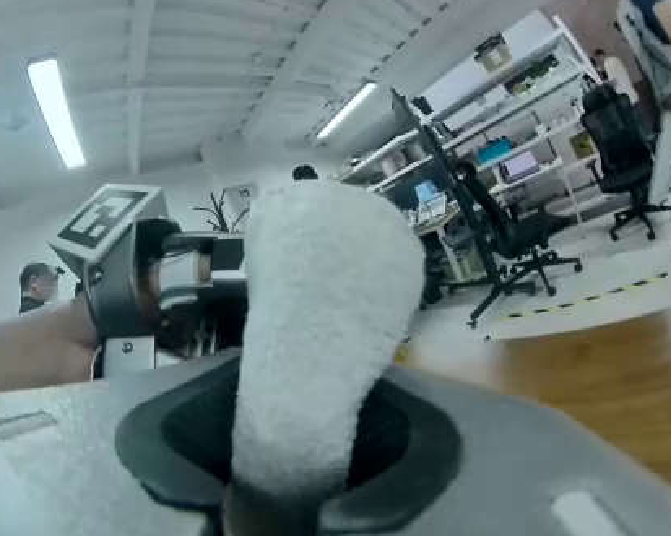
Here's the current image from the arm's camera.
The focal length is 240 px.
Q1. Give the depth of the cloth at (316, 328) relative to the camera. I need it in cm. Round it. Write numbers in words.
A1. Seven centimetres

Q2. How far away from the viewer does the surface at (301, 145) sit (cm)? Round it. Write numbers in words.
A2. Three hundred eighty-eight centimetres

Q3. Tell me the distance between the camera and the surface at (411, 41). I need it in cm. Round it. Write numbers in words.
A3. Two hundred thirty-eight centimetres

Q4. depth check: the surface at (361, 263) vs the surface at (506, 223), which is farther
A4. The surface at (506, 223)

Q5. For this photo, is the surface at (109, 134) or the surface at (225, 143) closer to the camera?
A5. The surface at (109, 134)

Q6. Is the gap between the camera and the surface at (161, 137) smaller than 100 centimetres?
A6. No

